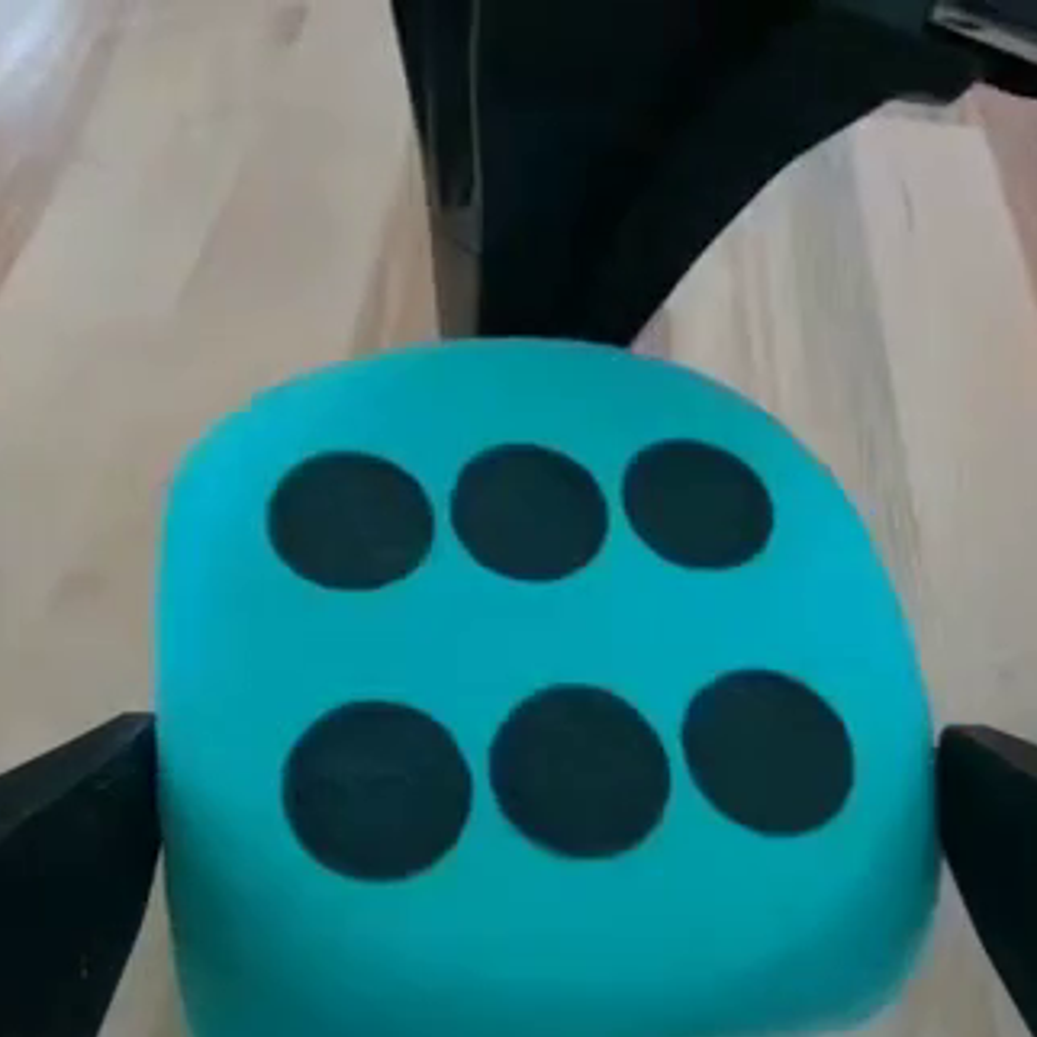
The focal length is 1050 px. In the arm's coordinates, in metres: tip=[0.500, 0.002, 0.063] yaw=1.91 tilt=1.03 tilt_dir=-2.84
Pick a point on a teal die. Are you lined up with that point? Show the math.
Teal die: at (545, 719)
Spot straight below the gripper: (561, 761)
Gap right in the image: about -0.003 m
Gap up in the image: about -0.001 m
Image right, in the arm's axes = (cos(yaw), sin(yaw)) = (cos(1.91), sin(1.91)) = (-0.333, 0.943)
Image up, in the arm's axes = (-sin(yaw), cos(yaw)) = (-0.943, -0.333)
Move = gap right * image right + gap up * image up = -0.003 * (-0.333, 0.943) + (-0.001) * (-0.943, -0.333) = (0.002, -0.002) m
Goal = tip + move = (0.500, 0.002) + (0.002, -0.002) = (0.502, 0.000) m
Length of the move = sqrt(0.002^2 + (-0.002)^2) = 0.003 m
Lined up (within 0.02 m)? 0.003 < 0.02, so yes
